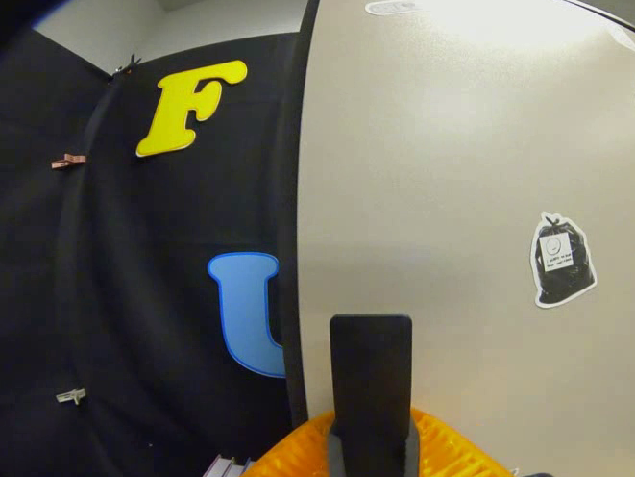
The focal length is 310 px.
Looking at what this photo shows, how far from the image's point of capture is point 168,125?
71.8 cm

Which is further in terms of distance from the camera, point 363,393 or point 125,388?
point 125,388

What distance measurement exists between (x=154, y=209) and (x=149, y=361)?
0.44 meters

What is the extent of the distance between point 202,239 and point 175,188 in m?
0.17

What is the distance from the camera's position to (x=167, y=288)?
698 millimetres

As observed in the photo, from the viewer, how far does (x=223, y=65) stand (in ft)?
2.33

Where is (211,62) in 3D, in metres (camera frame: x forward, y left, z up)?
(0.721, 0.323, 0.573)

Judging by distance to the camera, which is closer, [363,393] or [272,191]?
[363,393]

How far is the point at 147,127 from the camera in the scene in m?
0.73

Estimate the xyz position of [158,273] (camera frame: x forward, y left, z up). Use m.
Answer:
(0.702, 0.393, -0.083)

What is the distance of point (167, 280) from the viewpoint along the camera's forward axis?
699mm

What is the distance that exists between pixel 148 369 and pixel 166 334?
0.482 feet

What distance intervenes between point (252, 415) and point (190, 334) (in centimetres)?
27.3

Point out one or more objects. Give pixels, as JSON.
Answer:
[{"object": "pale beige cabinet door", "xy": [484, 207]}]

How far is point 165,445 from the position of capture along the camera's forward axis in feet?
2.12

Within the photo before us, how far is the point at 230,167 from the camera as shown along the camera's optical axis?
2.269 ft

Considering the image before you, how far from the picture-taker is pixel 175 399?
67.6cm

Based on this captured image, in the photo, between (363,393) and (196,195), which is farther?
(196,195)
